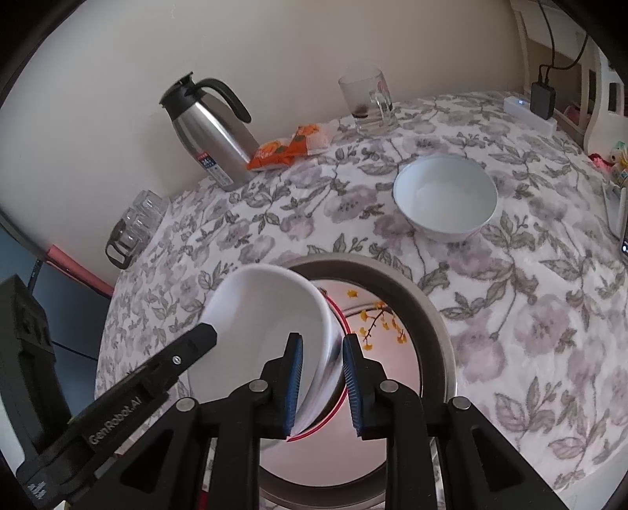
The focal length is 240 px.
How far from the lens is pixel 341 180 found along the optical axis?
354 millimetres

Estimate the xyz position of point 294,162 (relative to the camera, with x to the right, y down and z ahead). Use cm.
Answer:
(-4.6, -22.2, 42.8)

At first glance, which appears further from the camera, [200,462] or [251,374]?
[251,374]

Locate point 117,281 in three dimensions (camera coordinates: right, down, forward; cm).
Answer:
(-69.1, 1.6, 61.8)

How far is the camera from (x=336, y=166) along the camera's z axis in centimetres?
37.0

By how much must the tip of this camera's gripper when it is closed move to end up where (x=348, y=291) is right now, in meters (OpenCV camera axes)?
(0.025, -0.024, 0.078)

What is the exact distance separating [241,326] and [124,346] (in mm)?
522

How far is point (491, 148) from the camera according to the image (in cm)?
26.3

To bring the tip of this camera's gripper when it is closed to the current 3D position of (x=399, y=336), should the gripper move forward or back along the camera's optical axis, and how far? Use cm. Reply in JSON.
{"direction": "forward", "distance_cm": 4.3}

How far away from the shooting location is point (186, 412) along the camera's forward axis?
0.06 m

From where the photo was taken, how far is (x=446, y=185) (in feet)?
0.79

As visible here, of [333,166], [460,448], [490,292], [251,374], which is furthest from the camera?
[333,166]

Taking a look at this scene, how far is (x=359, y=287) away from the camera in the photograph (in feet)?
0.65

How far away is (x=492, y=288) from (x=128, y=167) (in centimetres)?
93.5

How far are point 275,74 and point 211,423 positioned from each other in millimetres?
590

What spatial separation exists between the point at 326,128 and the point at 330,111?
123 millimetres

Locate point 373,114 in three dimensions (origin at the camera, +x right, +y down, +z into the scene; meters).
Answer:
(0.096, -0.284, 0.346)

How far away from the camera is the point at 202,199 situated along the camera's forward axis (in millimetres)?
540

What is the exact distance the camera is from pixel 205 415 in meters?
0.07

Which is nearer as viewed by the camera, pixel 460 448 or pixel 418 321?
pixel 460 448

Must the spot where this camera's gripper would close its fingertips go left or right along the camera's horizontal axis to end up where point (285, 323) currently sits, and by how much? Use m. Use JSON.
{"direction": "left", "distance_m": 0.022}

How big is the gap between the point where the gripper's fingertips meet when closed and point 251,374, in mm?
57

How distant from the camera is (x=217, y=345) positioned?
0.15 meters

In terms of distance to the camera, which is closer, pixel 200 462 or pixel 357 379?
pixel 200 462

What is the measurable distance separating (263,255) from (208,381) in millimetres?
234

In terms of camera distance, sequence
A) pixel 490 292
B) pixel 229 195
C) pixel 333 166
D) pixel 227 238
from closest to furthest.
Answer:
pixel 490 292
pixel 333 166
pixel 227 238
pixel 229 195

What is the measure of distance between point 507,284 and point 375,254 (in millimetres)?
156
